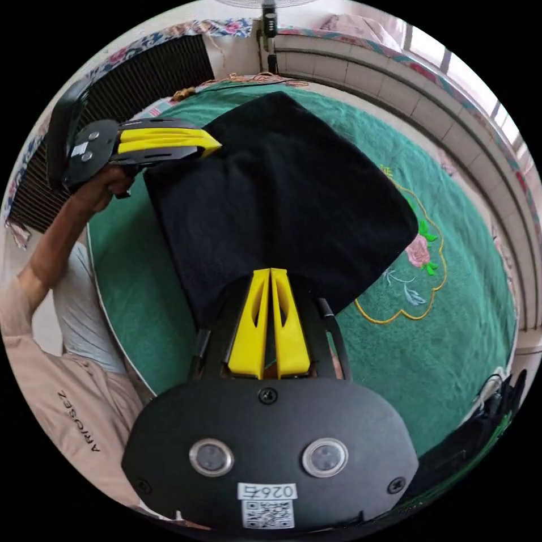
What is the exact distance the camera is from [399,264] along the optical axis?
0.402 metres

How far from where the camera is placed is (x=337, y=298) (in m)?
0.365

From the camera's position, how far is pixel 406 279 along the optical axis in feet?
1.275

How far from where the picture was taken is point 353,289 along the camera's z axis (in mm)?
370

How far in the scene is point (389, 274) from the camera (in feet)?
1.306

